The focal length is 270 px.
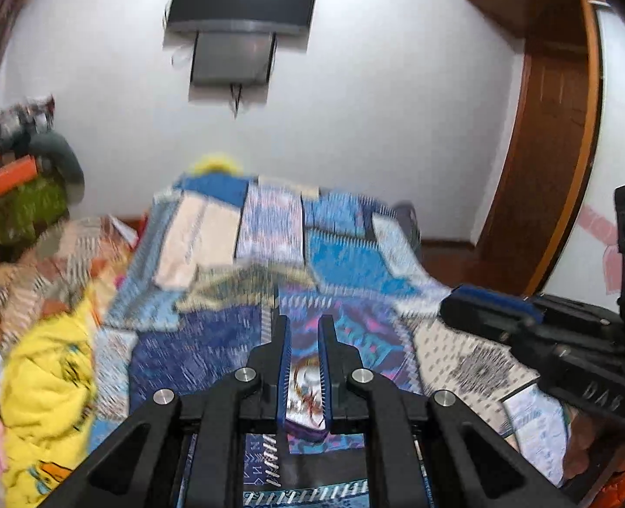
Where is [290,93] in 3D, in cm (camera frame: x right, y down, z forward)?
(-11.2, -85.3, 123.7)

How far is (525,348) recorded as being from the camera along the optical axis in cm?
8.5

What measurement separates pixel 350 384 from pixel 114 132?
163.8cm

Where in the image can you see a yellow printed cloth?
(49,390)

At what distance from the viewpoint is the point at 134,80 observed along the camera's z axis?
0.950 meters

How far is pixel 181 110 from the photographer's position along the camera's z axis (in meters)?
1.133

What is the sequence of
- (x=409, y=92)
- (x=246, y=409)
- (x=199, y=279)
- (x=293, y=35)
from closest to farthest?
1. (x=246, y=409)
2. (x=199, y=279)
3. (x=293, y=35)
4. (x=409, y=92)

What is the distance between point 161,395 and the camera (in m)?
0.063

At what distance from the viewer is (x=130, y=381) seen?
0.857ft

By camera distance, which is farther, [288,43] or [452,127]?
[452,127]

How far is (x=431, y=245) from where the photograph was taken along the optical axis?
203.9 cm

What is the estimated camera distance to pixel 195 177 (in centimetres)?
71.9

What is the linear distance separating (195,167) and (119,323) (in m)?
1.208

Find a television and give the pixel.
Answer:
(241,5)

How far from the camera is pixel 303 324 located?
36.3 cm

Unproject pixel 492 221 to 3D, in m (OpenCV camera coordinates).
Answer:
(1.510, -0.275, 1.868)

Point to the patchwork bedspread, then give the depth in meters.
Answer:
(201, 351), 0.291 meters

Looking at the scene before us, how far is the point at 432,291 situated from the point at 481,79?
6.016ft

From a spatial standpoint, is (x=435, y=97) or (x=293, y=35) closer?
(x=293, y=35)

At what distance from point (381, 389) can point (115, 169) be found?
1.669 metres
